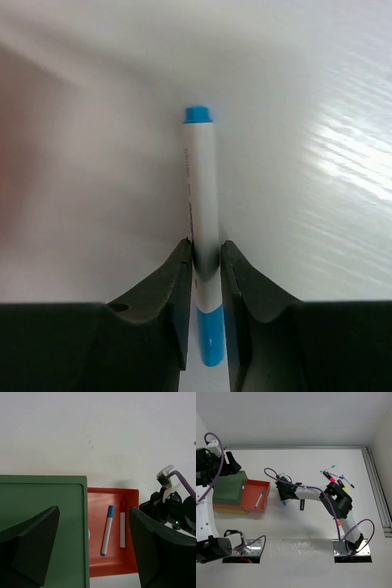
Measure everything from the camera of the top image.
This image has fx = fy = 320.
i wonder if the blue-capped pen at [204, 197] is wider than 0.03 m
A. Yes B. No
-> B. No
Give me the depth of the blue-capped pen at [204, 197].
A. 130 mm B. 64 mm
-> A. 130 mm
